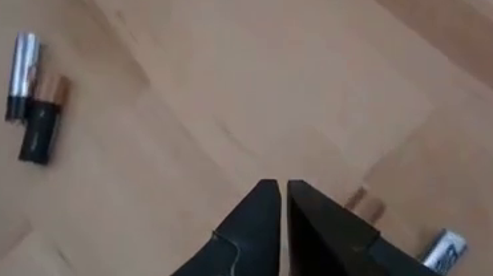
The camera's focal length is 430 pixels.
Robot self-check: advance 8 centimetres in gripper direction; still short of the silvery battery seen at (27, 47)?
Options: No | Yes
Yes
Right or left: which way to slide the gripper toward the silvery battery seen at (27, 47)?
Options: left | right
left
